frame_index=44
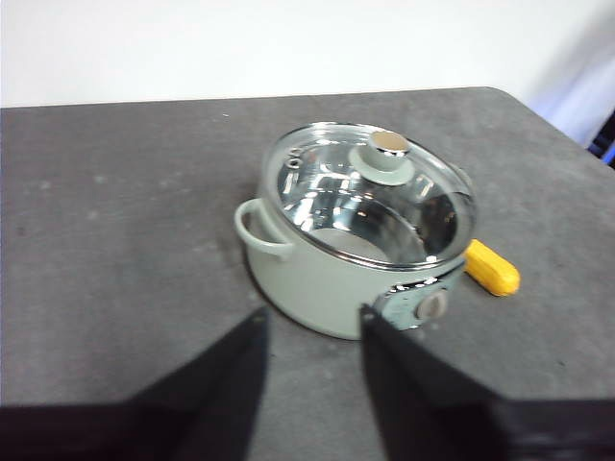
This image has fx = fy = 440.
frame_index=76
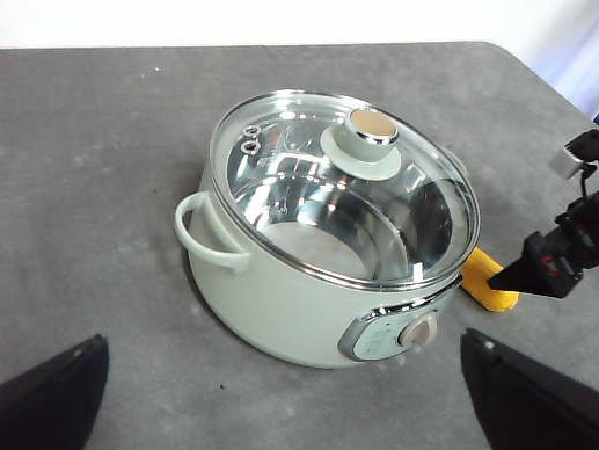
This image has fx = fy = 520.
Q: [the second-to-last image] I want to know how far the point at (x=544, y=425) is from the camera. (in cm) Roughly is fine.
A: approximately 5 cm
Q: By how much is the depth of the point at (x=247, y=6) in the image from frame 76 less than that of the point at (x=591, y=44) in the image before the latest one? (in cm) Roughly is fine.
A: 41 cm
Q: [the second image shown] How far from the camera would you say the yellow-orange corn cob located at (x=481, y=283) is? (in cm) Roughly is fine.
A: approximately 58 cm
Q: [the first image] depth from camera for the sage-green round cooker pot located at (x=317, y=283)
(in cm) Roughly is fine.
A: approximately 41 cm
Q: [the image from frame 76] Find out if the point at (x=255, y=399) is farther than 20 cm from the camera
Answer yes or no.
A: yes
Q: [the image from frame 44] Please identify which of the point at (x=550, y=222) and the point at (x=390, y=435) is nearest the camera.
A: the point at (x=390, y=435)
